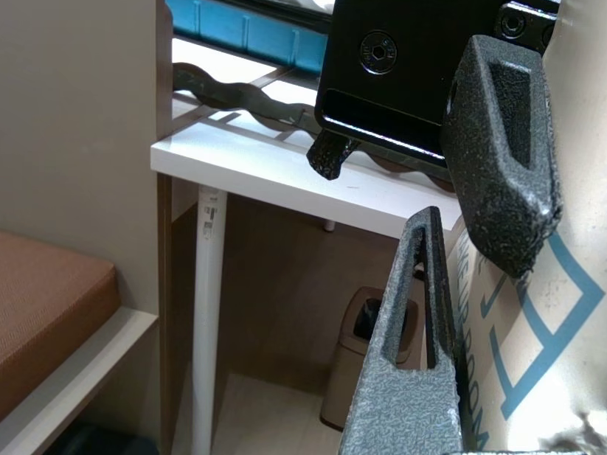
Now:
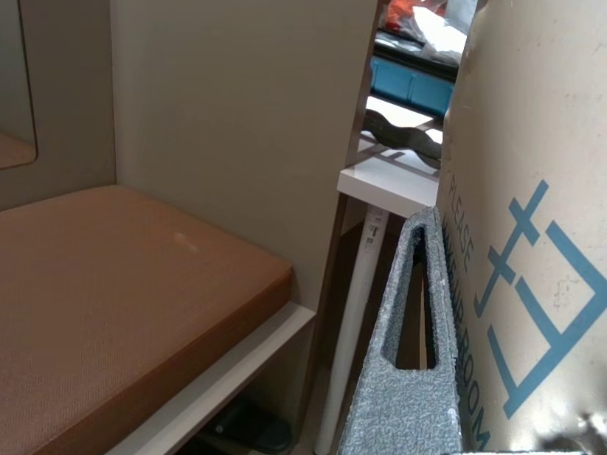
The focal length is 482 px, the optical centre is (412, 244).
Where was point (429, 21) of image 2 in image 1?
out of view
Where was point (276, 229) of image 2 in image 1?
[84, 224]
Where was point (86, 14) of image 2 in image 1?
out of view
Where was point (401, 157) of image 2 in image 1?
[236, 120]
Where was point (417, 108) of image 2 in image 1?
[258, 57]
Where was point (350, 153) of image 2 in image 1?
[161, 120]
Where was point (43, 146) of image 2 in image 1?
out of view
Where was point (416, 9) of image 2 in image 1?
out of view
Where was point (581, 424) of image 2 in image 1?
on the gripper
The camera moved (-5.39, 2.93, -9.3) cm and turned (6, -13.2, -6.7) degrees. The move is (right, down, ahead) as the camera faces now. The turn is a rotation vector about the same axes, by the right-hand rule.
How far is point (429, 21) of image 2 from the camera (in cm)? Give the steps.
In image 1: out of view, so can't triangulate
Depth ~ 118.0 cm
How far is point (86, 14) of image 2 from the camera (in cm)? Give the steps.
In image 1: out of view, so can't triangulate
Depth ~ 77.7 cm
